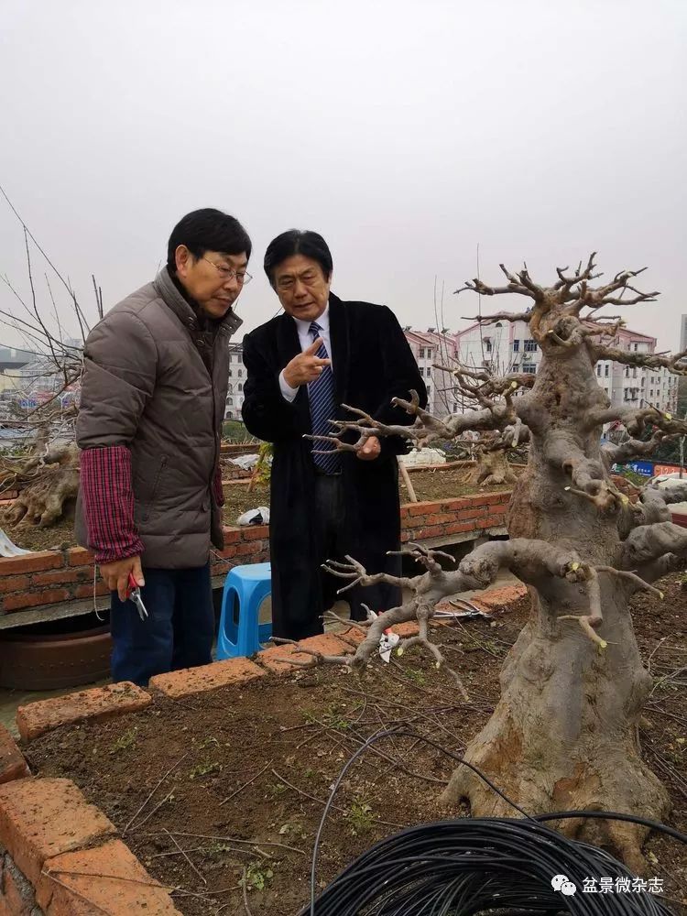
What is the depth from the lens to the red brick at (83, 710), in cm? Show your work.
Opposite edges: (16, 725), (144, 690)
Real span across the line of sight ≈ 39.1 cm
Span in the image = sqrt((144 - 16)^2 + (725 - 690)^2) = 133 px
Focal length ≈ 690 px
Distance from the camera = focal length * real span / span in the image = 690 * 39.1 / 133 = 202.8 cm
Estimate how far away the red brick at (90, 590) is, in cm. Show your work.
Opposite edges: (73, 596), (109, 592)
Real span across the line of sight ≈ 20.0 cm
Span in the image = sqrt((109 - 73)^2 + (596 - 592)^2) = 36 px
Distance from the camera = focal length * real span / span in the image = 690 * 20.0 / 36 = 383.3 cm
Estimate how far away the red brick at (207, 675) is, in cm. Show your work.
Opposite edges: (150, 690), (260, 666)
Real span across the line of sight ≈ 36.1 cm
Span in the image = sqrt((260 - 150)^2 + (690 - 666)^2) = 113 px
Distance from the camera = focal length * real span / span in the image = 690 * 36.1 / 113 = 220.4 cm
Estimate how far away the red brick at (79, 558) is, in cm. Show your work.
Opposite edges: (67, 557), (92, 557)
Real span across the line of sight ≈ 14.2 cm
Span in the image = 92 - 67 = 25 px
Distance from the camera = focal length * real span / span in the image = 690 * 14.2 / 25 = 391.9 cm
